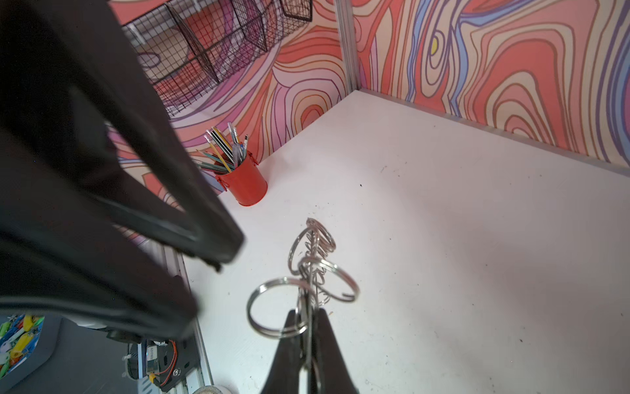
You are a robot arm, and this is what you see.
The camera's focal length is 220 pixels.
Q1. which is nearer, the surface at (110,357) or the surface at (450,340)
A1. The surface at (450,340).

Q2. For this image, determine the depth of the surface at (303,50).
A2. 645 mm.

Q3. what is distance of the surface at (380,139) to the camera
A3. 575 mm.

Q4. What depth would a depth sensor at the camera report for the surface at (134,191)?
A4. 83 mm.

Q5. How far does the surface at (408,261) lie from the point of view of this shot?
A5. 376 mm.

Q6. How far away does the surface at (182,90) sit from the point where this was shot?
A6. 526 mm.

